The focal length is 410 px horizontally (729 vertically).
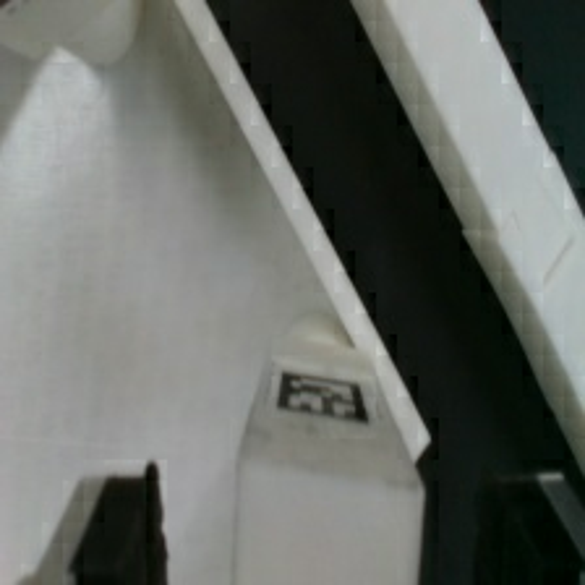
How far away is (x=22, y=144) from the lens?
15.7 centimetres

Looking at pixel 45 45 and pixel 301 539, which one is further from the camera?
pixel 45 45

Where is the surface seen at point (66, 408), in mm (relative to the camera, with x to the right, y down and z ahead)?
(-90, 27, 163)

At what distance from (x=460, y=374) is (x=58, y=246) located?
0.155 m

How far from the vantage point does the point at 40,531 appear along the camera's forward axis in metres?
0.166

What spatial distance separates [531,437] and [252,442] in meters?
0.125

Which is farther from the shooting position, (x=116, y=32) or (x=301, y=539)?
(x=116, y=32)

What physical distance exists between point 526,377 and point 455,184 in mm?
53

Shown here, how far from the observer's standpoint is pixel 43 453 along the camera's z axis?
0.539 feet

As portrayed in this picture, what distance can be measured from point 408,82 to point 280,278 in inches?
2.33

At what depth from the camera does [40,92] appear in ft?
0.509

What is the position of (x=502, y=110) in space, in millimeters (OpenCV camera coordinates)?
(60, -29, 120)

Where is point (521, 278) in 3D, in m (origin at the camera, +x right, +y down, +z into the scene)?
(0.067, -0.002, 0.125)

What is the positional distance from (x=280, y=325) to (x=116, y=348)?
0.210 ft

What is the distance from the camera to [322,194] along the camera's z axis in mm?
152

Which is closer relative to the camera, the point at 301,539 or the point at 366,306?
the point at 301,539

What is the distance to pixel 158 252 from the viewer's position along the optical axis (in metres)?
0.157

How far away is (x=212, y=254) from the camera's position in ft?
0.512

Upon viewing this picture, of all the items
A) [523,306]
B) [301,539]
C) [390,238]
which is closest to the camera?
[301,539]

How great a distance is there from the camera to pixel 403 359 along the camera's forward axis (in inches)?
6.11

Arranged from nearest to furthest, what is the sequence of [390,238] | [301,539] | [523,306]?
[301,539]
[523,306]
[390,238]

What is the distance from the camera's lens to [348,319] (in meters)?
0.130

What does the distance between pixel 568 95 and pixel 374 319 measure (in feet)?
0.267
